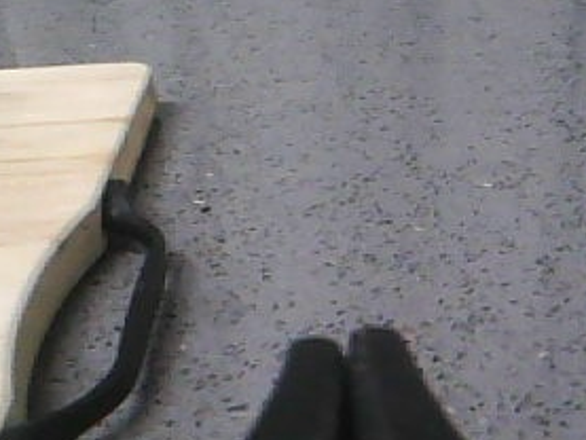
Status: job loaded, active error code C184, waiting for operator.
i need the depth for the surface at (364, 237)
In mm, please. A rough figure will do.
294 mm.
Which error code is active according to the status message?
The active error code is C184.
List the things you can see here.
Wooden board, black handle, speckled surface, gripper fingers
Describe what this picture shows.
A pale wooden board with a black handle lies on a grey speckled surface, with the dark gripper fingers visible at the bottom.
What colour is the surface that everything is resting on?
The surface is grey with dark specks.
